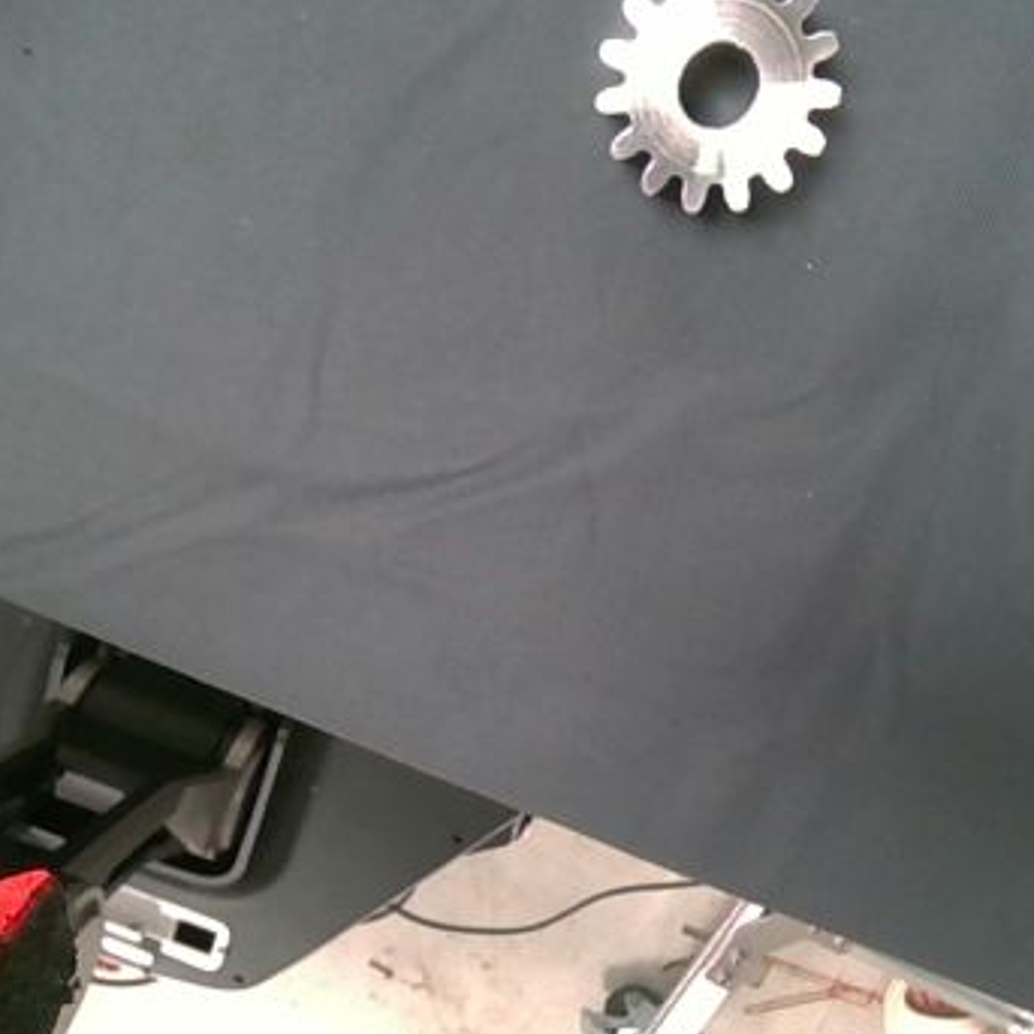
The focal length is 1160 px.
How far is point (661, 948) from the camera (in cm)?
146.8
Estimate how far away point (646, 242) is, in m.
0.281
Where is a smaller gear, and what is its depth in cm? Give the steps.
Pixel: (737, 13)
Edges: (618, 116), (834, 40)
Apparent size = √((834 - 618)² + (116 - 40)²) = 229 px
Actual size ≈ 4.9 cm
Depth = focal length × actual size / apparent size = 1160 × 4.9 / 229 = 24.8 cm
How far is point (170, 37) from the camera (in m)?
0.278
